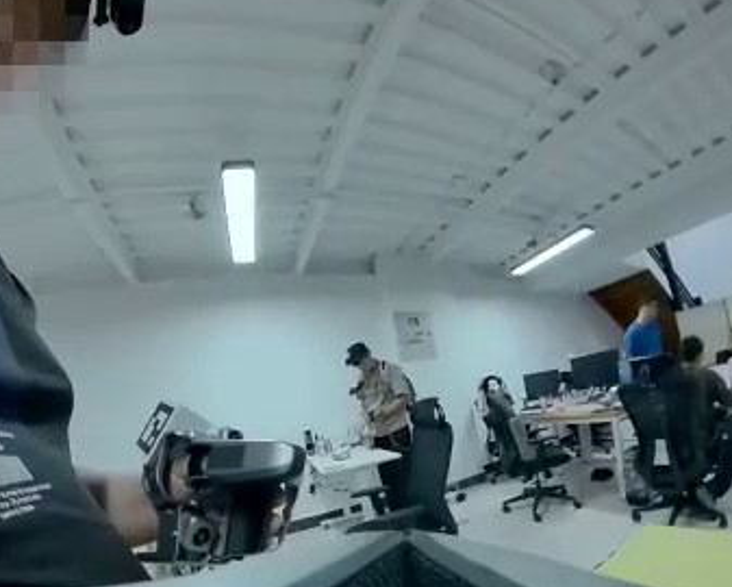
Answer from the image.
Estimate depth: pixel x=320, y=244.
It's roughly 376 centimeters from the lens.
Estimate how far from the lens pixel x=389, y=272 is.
The depth is 404 centimeters.
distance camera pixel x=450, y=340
Looks like 397 centimeters.
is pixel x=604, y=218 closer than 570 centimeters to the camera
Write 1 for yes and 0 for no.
1
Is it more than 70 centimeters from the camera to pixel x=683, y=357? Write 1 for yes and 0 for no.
1
